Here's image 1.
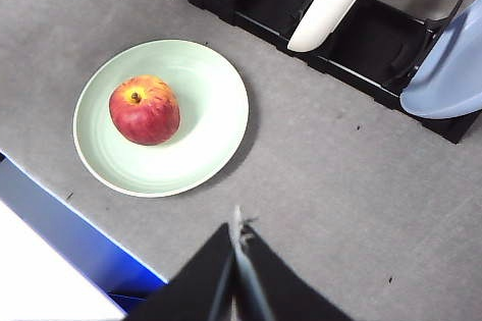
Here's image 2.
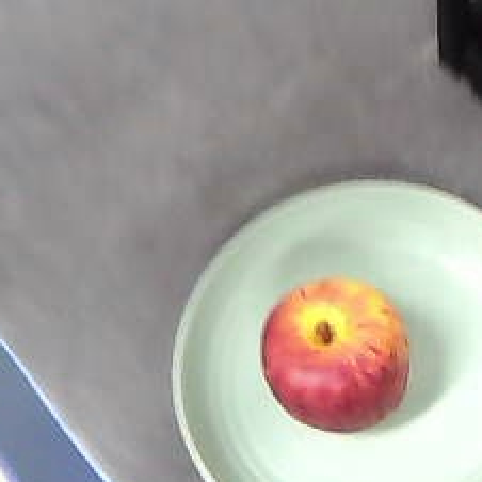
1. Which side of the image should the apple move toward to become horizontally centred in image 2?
left
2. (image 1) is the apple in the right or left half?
left
